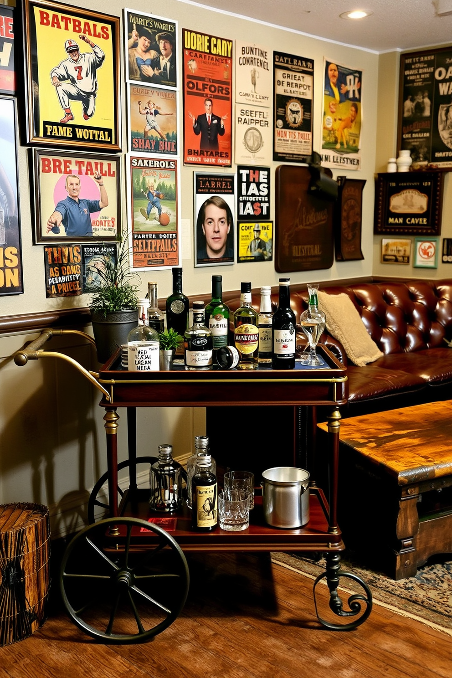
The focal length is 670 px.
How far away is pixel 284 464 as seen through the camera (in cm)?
322

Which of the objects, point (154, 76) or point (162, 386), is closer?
point (162, 386)

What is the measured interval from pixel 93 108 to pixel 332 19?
70.3 inches

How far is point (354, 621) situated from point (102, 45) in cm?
276

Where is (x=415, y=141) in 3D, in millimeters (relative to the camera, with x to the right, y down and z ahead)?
(1397, -1457, 4945)

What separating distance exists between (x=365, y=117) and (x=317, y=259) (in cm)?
118

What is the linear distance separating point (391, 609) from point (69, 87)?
8.58ft

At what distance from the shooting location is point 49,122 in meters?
3.00

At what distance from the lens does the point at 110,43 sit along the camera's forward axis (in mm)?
3250

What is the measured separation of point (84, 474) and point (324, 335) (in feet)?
5.41

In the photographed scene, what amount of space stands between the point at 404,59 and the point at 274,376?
356 cm

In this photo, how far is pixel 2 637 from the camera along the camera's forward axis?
235cm

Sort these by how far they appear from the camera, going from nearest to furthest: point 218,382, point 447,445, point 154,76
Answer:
point 218,382 < point 447,445 < point 154,76

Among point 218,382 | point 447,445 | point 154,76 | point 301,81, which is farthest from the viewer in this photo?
point 301,81

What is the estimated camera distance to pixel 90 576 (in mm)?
2336

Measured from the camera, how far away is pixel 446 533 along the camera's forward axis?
2.82m

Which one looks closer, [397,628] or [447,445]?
[397,628]

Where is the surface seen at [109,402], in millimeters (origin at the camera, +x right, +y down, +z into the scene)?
(-404, 218, 2318)

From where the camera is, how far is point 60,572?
2352 millimetres

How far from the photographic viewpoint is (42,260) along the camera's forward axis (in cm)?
310

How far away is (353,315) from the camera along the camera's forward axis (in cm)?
423

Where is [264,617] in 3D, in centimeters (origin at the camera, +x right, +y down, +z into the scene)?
(14, 103, 248)
